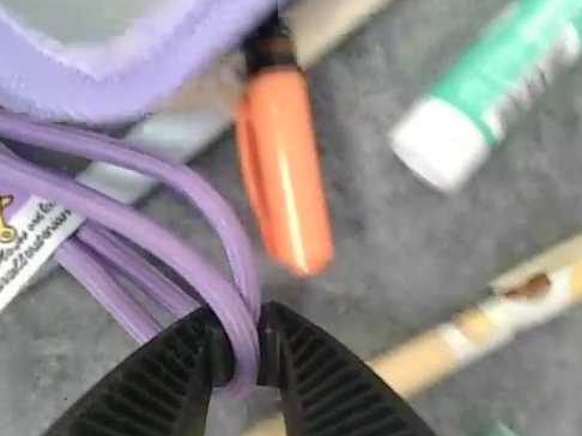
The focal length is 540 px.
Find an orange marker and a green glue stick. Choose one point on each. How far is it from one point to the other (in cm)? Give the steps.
Orange marker: at (284, 180), depth ≈ 11.1 cm
Green glue stick: at (517, 60), depth ≈ 12.3 cm
Gap in the image plane ≈ 6.0 cm
Depth gap = 12.3 − 11.1 = 1.2 cm
Distance = √(gap in the image plane² + depth gap²) = √(6.0² + 1.2²) = 6.1 cm
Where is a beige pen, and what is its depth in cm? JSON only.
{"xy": [493, 324], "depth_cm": 14.1}
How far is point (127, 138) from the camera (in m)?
0.128
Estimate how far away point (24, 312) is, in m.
0.133
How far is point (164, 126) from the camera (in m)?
0.129
